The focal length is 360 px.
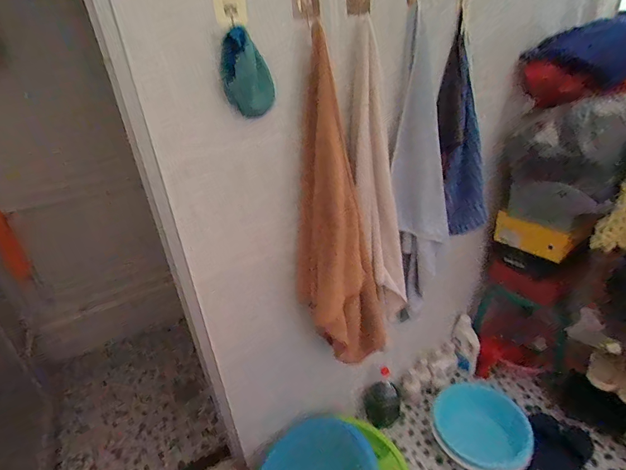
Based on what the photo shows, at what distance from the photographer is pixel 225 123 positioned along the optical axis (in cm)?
83.4

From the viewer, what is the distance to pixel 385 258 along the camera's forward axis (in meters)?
1.08

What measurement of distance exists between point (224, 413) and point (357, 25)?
118.1 cm

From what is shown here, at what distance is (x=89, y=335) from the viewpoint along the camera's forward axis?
5.395 feet

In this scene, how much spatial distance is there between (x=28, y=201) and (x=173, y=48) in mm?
1237

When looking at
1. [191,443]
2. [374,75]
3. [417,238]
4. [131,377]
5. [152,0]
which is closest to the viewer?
[152,0]

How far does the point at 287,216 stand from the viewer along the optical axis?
1.04 m

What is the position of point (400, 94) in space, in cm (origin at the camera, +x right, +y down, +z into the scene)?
(23.6, -37.8, 96.3)

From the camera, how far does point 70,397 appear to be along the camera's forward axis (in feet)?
4.91

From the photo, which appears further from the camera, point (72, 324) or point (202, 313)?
point (72, 324)

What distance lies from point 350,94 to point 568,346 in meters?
1.42

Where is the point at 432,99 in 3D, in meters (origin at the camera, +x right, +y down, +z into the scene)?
(0.329, -0.374, 0.993)

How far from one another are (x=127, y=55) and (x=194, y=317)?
2.116 ft

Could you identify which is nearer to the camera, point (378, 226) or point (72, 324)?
point (378, 226)

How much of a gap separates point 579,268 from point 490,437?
2.456 feet

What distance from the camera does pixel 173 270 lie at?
0.90 m

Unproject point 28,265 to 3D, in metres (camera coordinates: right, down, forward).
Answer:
(-1.213, 0.132, 1.532)

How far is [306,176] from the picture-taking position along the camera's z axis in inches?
36.36

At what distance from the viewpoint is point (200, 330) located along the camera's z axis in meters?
1.00

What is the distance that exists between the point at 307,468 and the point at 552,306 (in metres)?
1.18

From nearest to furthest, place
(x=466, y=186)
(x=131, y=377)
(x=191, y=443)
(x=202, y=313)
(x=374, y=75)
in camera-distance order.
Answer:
1. (x=374, y=75)
2. (x=202, y=313)
3. (x=466, y=186)
4. (x=191, y=443)
5. (x=131, y=377)

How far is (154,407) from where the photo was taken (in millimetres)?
1608
